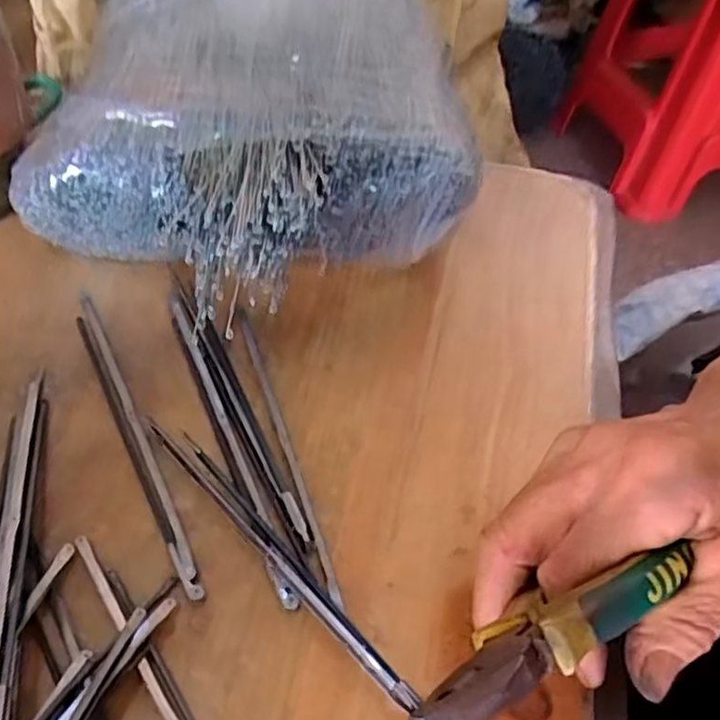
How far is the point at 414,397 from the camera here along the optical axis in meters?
0.34

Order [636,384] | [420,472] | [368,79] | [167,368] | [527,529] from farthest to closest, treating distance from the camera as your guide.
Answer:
[636,384]
[368,79]
[167,368]
[420,472]
[527,529]

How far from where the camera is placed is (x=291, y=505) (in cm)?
28.0

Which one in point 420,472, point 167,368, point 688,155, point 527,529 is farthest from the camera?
point 688,155

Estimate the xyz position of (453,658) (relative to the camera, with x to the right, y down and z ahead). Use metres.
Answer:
(0.036, 0.116, 0.249)

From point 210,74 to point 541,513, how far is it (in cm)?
29.8

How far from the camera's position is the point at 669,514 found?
0.678 feet

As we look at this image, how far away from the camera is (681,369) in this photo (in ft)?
2.62

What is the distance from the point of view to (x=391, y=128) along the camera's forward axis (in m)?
0.35

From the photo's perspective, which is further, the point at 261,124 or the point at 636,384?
the point at 636,384

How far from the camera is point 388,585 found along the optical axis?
0.873 feet

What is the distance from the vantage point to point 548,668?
17.9cm

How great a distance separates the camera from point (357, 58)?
0.40 metres

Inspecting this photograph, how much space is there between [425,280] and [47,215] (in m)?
0.20

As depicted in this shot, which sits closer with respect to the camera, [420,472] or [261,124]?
[420,472]

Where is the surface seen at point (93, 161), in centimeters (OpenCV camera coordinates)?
(-12.6, -8.8, 34.0)

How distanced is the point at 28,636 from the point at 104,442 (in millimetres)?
96

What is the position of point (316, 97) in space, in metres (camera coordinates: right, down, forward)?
(-0.023, -0.120, 0.366)

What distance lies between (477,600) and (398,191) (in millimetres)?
209

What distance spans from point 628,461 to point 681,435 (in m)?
0.02

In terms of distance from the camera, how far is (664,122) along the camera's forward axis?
62.75 inches

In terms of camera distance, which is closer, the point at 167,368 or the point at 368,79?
the point at 167,368

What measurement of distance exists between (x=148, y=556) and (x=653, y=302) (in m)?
0.51
